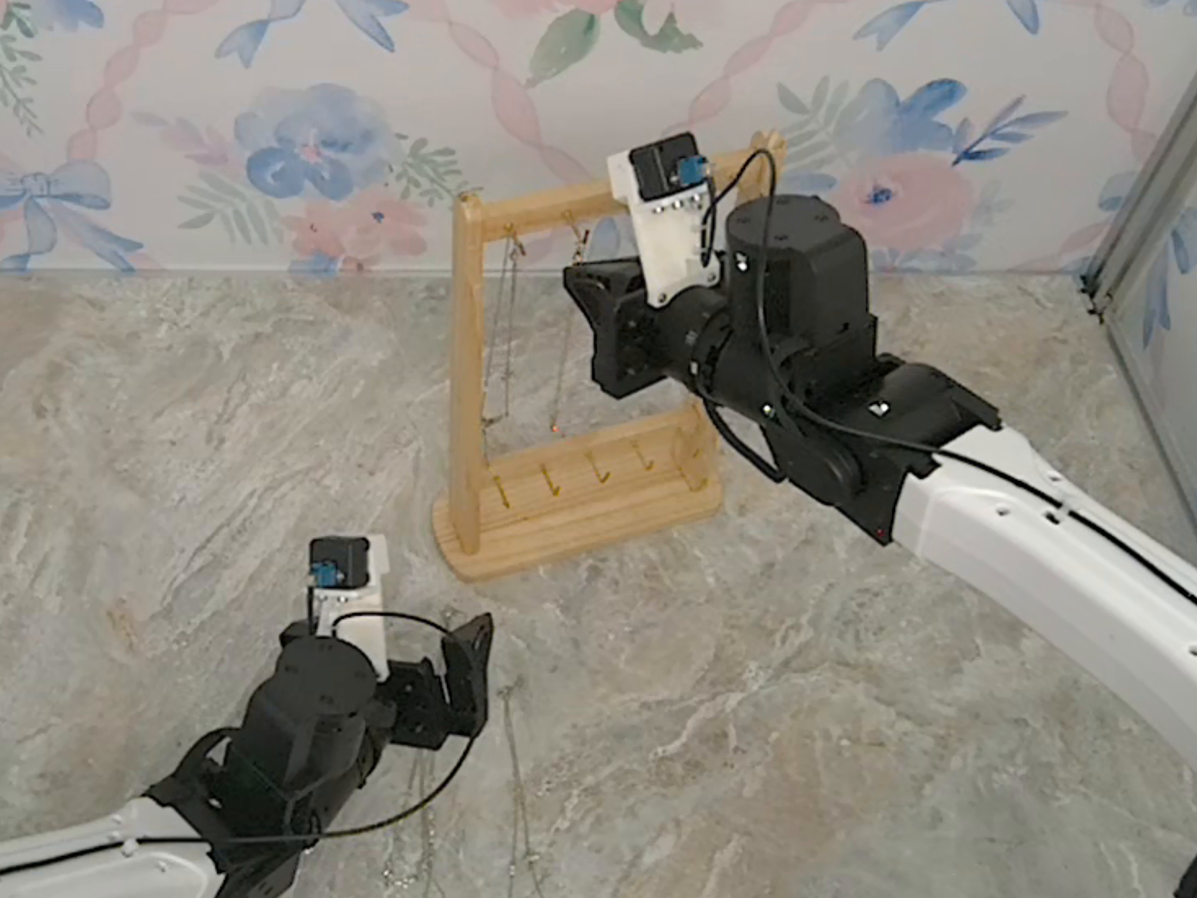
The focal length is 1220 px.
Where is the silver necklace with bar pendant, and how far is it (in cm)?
(514, 242), 77.9 cm
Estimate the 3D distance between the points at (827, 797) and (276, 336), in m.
0.642
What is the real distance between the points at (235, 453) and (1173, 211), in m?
0.914
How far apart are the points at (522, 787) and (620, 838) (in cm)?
7.9
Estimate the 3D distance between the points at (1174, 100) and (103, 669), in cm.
106.2
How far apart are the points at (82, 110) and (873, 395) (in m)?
0.793
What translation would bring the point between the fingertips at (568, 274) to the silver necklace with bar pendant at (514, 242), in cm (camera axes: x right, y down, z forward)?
-3.6, -1.9, -2.0
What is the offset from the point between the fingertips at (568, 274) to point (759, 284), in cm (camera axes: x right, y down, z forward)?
7.8, 2.5, -18.9
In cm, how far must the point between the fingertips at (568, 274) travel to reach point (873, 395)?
24.8
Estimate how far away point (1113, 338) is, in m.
1.255
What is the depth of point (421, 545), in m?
1.038
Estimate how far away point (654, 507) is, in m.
1.053
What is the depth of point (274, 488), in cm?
107.8
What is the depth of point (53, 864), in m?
0.539
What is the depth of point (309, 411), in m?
1.131
